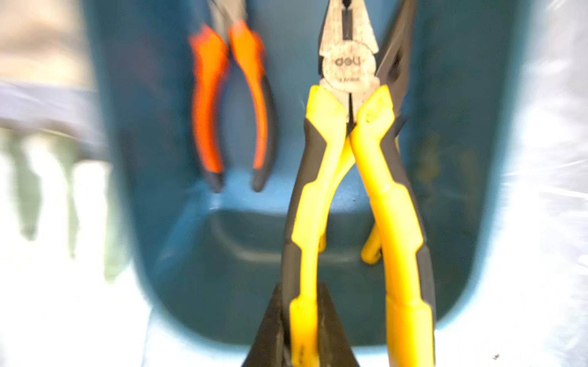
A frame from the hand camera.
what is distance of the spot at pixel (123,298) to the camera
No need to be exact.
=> 7 inches
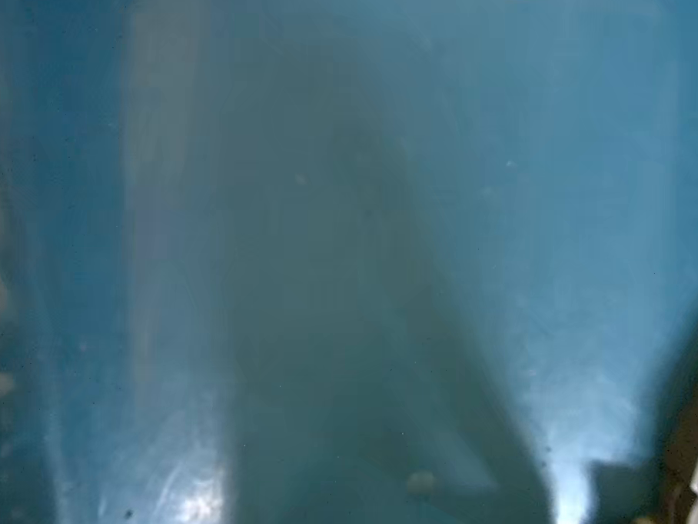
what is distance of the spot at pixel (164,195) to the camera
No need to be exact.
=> 4 inches
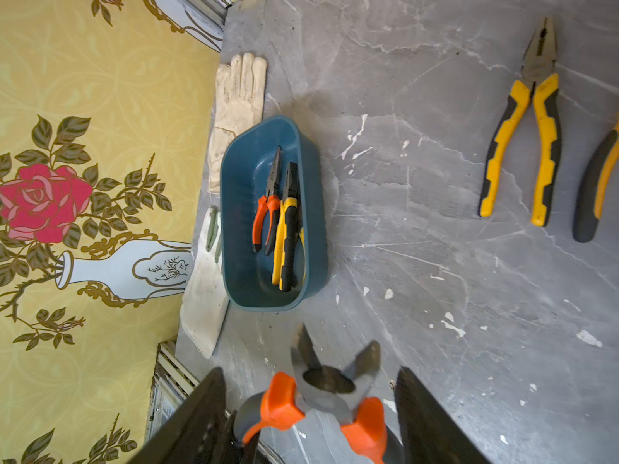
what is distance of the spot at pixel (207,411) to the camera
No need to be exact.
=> 3 inches
